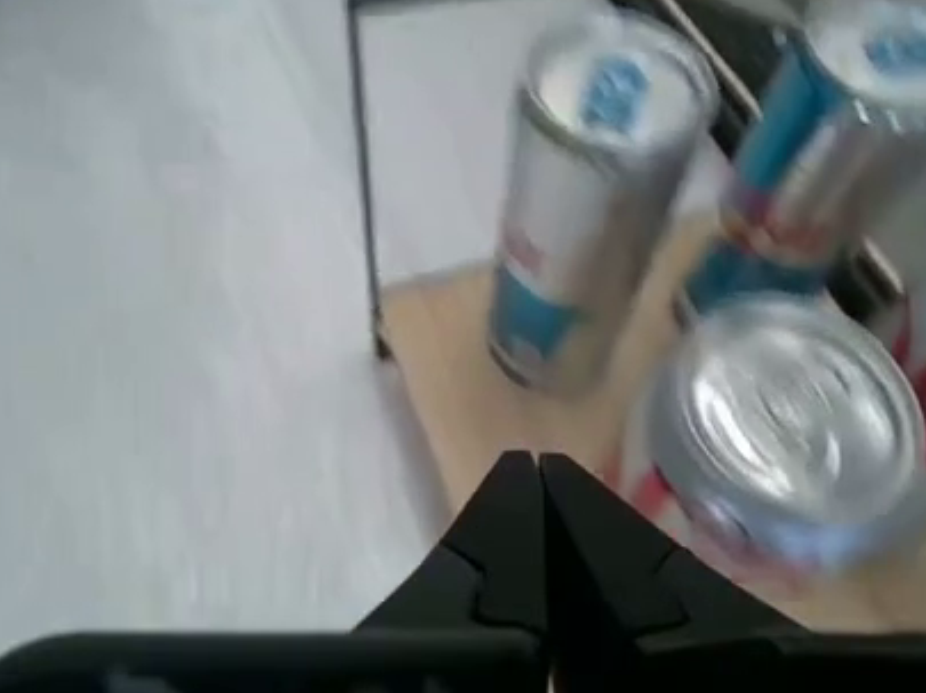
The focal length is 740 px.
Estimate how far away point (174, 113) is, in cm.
44.6
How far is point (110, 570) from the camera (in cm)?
29.4
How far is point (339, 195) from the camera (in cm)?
41.6
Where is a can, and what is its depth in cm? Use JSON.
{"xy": [618, 90], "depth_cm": 19.4}
